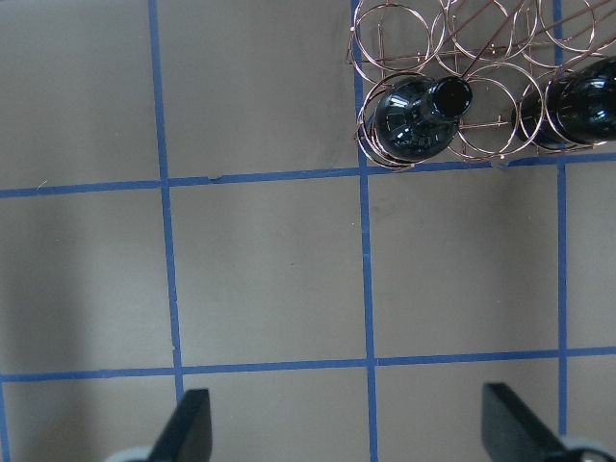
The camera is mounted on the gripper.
Alignment to the bottle seen at (446, 98), two components please: lateral and vertical. No need to be exact. Spell it out.
Seven centimetres right, thirteen centimetres up
Is the bottle seen at (446, 98) still farther away than 30 centimetres along the line the tool tip is pointing?
No
